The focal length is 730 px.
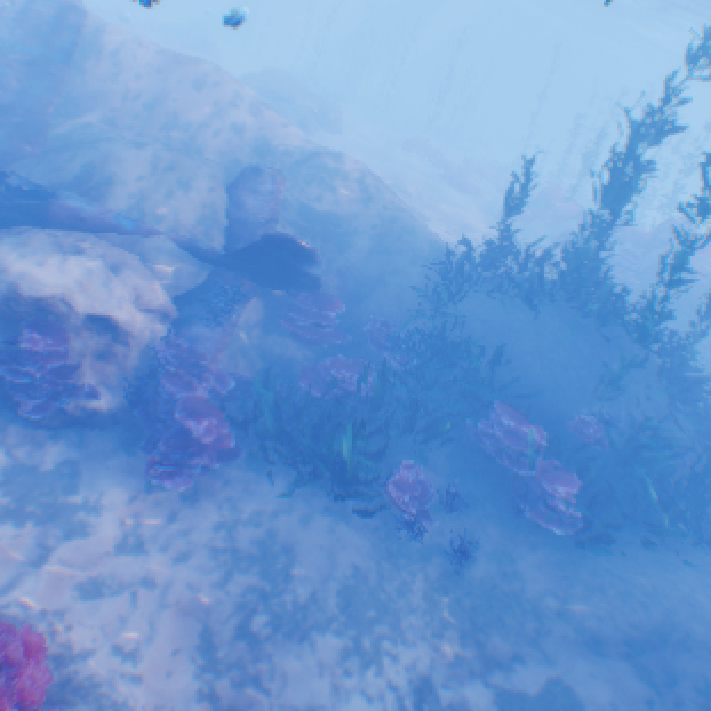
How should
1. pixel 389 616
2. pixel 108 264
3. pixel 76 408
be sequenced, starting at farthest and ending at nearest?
pixel 108 264 > pixel 76 408 > pixel 389 616

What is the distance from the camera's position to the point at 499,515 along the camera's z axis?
40.9 ft

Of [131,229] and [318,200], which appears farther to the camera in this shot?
[318,200]

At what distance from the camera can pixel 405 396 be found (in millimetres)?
14159

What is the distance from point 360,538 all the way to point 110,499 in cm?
374

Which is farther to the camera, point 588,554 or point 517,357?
point 517,357

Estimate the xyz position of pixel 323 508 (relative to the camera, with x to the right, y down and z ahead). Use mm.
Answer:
(-448, 2282, 12007)

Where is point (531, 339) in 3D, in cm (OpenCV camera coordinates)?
(356, -40, 1453)

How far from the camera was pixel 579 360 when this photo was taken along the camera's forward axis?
14.3 m

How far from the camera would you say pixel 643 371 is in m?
14.7

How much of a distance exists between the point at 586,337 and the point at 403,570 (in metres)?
6.19

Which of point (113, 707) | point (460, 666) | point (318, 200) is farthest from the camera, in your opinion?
point (318, 200)

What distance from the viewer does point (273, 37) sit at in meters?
75.2

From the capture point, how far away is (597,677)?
9.99m

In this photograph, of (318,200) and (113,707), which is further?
(318,200)

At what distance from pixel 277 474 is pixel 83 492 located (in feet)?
9.46

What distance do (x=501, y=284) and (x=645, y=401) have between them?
3.66m

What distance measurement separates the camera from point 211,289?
45.9 feet

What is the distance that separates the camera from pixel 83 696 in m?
8.80

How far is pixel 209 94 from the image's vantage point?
18.9m

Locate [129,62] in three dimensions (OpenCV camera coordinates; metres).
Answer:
(-6.02, -7.92, 19.10)

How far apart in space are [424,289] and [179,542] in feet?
24.1

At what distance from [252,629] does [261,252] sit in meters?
6.50
